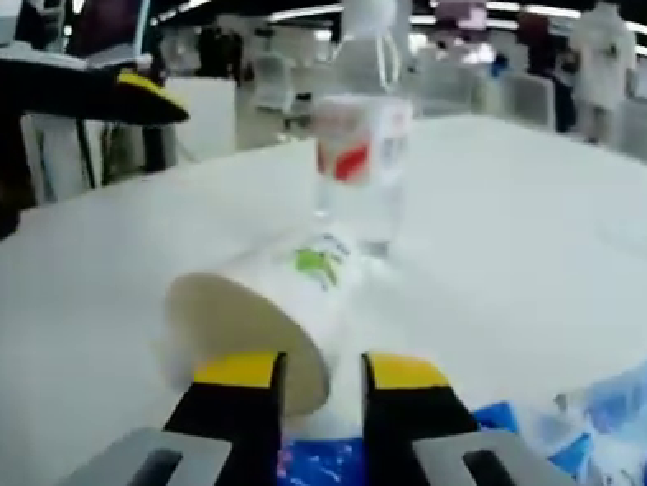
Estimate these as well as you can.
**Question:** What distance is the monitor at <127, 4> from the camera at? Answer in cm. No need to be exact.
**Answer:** 34 cm

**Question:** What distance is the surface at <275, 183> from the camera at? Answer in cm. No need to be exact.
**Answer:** 38 cm

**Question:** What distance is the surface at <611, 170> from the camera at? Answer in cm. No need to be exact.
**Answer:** 49 cm

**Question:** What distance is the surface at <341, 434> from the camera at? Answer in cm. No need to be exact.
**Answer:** 13 cm

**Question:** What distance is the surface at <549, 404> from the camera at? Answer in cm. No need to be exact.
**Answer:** 12 cm

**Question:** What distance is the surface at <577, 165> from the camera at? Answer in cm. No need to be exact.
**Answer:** 50 cm

